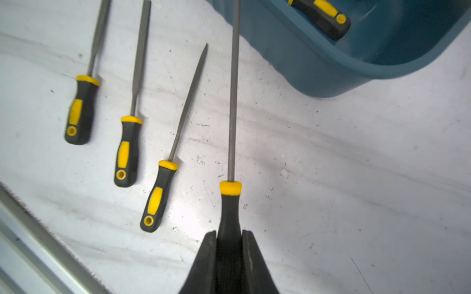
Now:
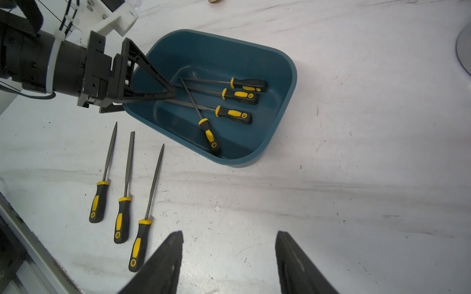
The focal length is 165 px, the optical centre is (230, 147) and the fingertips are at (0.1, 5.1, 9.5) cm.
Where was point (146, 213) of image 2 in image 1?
[170, 152]
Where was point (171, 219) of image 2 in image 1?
[210, 170]
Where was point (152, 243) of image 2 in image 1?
[177, 197]
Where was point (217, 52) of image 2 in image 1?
out of view
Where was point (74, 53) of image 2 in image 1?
out of view
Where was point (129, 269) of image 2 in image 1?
[140, 226]
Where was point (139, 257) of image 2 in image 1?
[158, 215]
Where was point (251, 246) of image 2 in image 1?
[323, 232]
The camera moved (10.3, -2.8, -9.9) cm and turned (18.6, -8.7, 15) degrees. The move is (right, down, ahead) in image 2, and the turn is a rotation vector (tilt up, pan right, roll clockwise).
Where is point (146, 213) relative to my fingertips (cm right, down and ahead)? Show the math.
Match in image 1: (170, 152)
Lens distortion: small
Corrected for the turn = (170, 152) rotated by (-18.6, 8.7, -15) degrees = (204, 219)
Shift in x = 204 - 146 = 58 px
Pixels from centre = 204 - 230 = -26 px
Depth = (focal length * move right - pixels from centre * move ahead) / shift = (165 * 10.3 - (-26) * (-9.9)) / 58 = (1699.5 - 257.4) / 58 = 1442.1 / 58 = 24.9 cm
Right of the camera ~ -12.8 cm
Down from the camera ~ 9.3 cm
From the fingertips = (right, down, depth) - fingertips = (-12.8, 9.3, 24.9) - (0.1, 5.1, 9.5) = (-12.9, 4.2, 15.4) cm
Between the fingers? no
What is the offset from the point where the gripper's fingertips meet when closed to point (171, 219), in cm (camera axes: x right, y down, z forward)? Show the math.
Match in image 1: (210, 170)
Lens distortion: small
Corrected for the turn = (210, 170) rotated by (-18.6, 8.7, -15) degrees = (249, 230)
Shift in x = 249 - 171 = 78 px
Pixels from centre = 249 - 230 = 19 px
Depth = (focal length * move right - pixels from centre * move ahead) / shift = (165 * 10.3 - 19 * (-9.9)) / 78 = (1699.5 - (-188.1)) / 78 = 1887.6 / 78 = 24.2 cm
Right of the camera ~ -8.6 cm
Down from the camera ~ 9.9 cm
From the fingertips = (right, down, depth) - fingertips = (-8.6, 9.9, 24.2) - (0.1, 5.1, 9.5) = (-8.7, 4.8, 14.7) cm
Between the fingers? no
